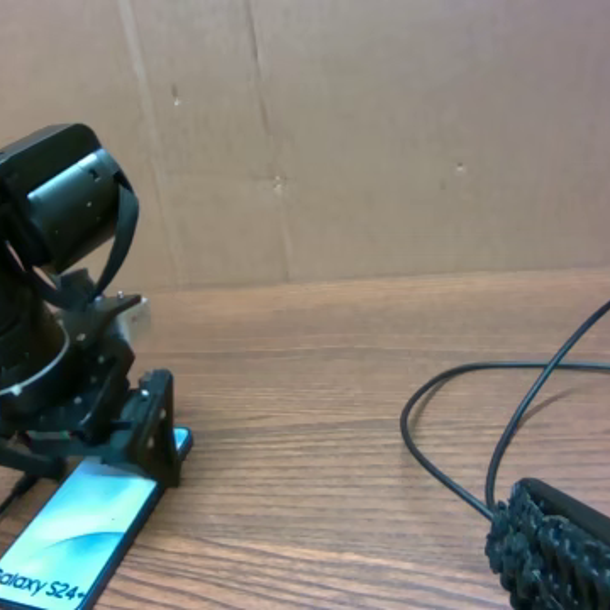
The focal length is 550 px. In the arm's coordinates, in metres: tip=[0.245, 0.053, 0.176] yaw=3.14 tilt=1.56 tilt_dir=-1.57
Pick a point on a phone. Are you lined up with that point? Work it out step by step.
Phone: at (51, 573)
Spot straight below the gripper: below the image
Error right in the image ≈ -0.142 m
Error up in the image ≈ 0.145 m
Image right, in the arm's axes = (cos(yaw), sin(yaw)) = (cos(3.14), sin(3.14)) = (-1.000, 0.002)
Image up, in the arm's axes = (-sin(yaw), cos(yaw)) = (-0.002, -1.000)
Move = error right × image right + error up × image up = -0.142 × (-1.000, 0.002) + 0.145 × (-0.002, -1.000) = (0.142, -0.145) m
Goal = tip + move = (0.245, 0.053) + (0.142, -0.145) = (0.387, -0.092) m
Distance to move = √(0.142² + (-0.145)²) = 0.203 m
Lined up (within 0.02 m)? 0.203 ≥ 0.02, so no
